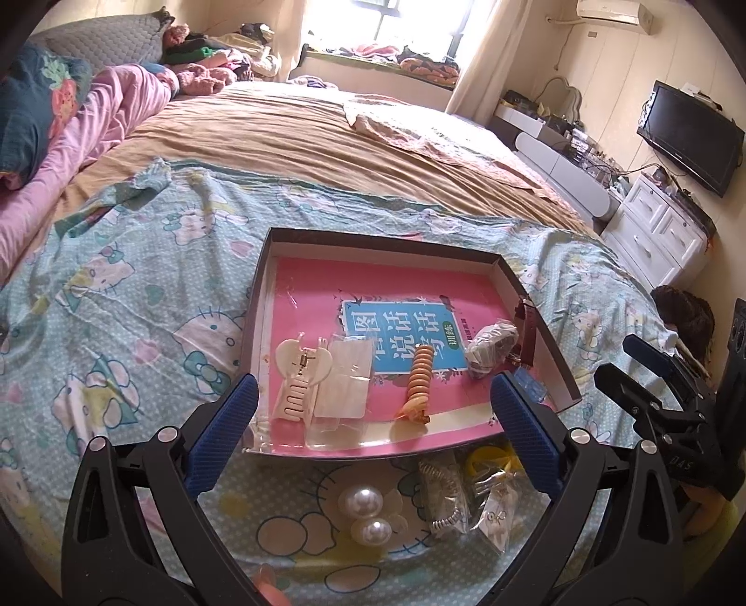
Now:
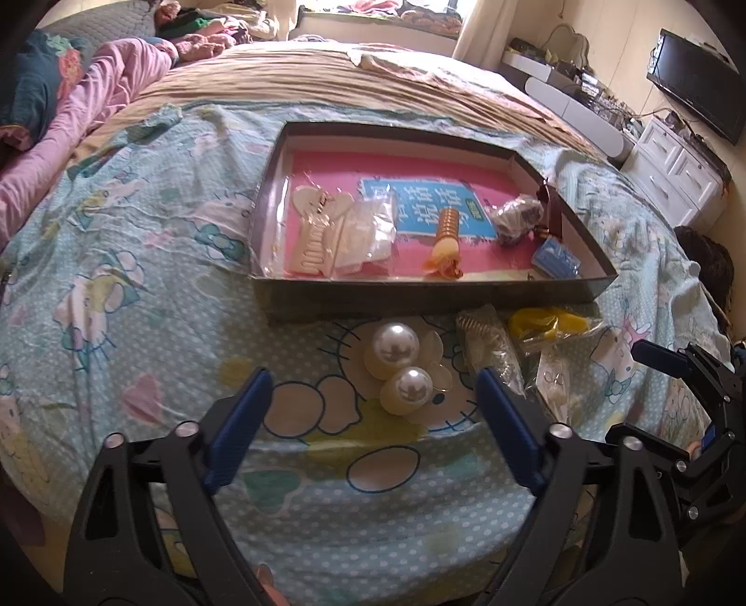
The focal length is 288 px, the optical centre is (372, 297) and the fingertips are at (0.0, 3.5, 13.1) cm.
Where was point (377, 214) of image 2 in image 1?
[355, 364]
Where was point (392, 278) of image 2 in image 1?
[364, 440]
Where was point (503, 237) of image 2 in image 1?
[474, 373]
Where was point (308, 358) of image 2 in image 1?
[293, 498]
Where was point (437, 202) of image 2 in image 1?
[414, 331]
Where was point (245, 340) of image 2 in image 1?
[239, 478]
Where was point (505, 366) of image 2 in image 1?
[454, 510]
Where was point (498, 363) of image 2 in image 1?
[449, 508]
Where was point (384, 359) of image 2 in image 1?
[353, 512]
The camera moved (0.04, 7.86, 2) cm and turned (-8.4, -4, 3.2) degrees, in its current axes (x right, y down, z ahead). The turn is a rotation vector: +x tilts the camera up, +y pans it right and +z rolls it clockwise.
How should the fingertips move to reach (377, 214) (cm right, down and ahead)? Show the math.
Match in image 1: (355, 364)
Lens distortion: small
With the camera's turn undone = (355, 364) rotated by (8.4, 4, -3.2) degrees = (378, 321)
Disparity in y = 321 − 214 = 107 px
Pixels from centre = 321 − 297 = 24 px
Depth = (focal length × move down − pixels from centre × move ahead) ÷ disparity = (288 × 7.86 − 24 × 2) ÷ 107 = (2263.68 − 48) ÷ 107 = 2215.68 ÷ 107 = 20.7 cm
Right of the camera ≈ 0.3 cm
Down from the camera ≈ -6.2 cm
From the fingertips = (right, down, depth) − fingertips = (0.3, -6.2, 20.7) − (0.0, 3.5, 13.1) = (0.3, -9.7, 7.6) cm
Between the fingers? no
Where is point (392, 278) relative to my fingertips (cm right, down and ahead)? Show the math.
Match in image 1: (364, 440)
Lens distortion: too large to triangulate
Estimated depth ≈ 19.5 cm
Right of the camera = (x − centre x) × depth ÷ focal length = (392 − 372) × 19.5 ÷ 288 = 1.4 cm
Down from the camera = (y − centre y) × depth ÷ focal length = (278 − 297) × 19.5 ÷ 288 = -1.3 cm
From the fingertips = (right, down, depth) − fingertips = (1.4, -1.3, 19.5) − (0.0, 3.5, 13.1) = (1.4, -4.8, 6.4) cm
Between the fingers? no
